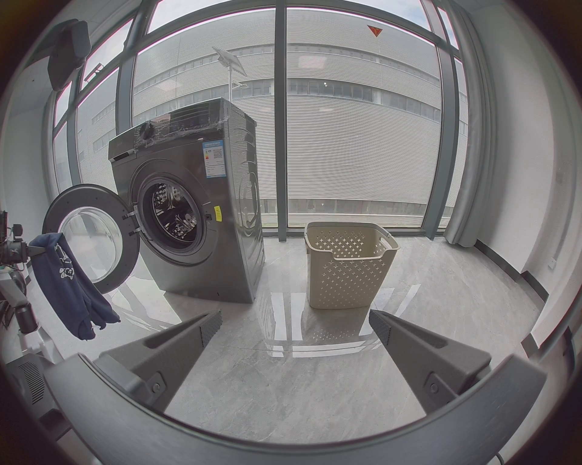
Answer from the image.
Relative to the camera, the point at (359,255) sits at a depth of 81.6 cm.
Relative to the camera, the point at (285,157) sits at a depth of 99.6 cm.
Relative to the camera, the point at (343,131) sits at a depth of 104.3 cm.
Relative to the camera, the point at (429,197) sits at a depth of 125.4 cm.
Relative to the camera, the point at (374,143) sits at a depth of 107.4 cm.
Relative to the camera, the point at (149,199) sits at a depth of 53.1 cm.
